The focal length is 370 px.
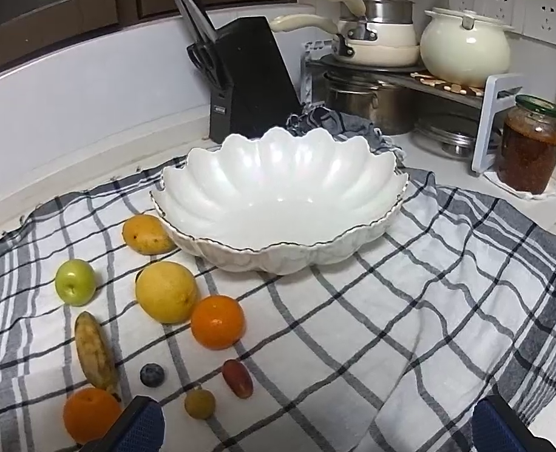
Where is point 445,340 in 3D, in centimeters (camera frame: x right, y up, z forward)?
(14.4, -9.5, 28.7)

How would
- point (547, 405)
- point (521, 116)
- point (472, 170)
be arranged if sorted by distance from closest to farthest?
point (547, 405) < point (521, 116) < point (472, 170)

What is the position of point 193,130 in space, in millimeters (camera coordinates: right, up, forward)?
(-168, 191, 714)

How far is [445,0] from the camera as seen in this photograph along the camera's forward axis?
2.022 feet

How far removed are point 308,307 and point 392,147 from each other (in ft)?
1.30

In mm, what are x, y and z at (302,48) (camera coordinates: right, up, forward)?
(41, 366, 706)

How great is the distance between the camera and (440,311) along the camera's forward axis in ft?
1.01

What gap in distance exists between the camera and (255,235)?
16.89 inches

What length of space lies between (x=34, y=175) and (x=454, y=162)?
743 mm

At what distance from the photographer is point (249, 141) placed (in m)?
0.53

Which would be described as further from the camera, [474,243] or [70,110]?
[70,110]

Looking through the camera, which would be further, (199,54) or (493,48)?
(199,54)

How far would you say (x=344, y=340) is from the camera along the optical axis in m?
0.30

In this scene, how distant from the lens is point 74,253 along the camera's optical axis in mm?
443

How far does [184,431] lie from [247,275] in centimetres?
17.5

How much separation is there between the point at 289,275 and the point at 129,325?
0.17 meters

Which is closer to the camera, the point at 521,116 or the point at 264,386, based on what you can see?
the point at 264,386

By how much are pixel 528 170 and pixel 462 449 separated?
44.5 cm

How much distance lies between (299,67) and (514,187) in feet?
1.56

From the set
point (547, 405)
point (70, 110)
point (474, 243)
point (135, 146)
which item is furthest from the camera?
point (135, 146)

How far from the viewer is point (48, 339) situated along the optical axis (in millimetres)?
324

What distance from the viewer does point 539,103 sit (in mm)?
441

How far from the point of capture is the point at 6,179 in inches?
21.55
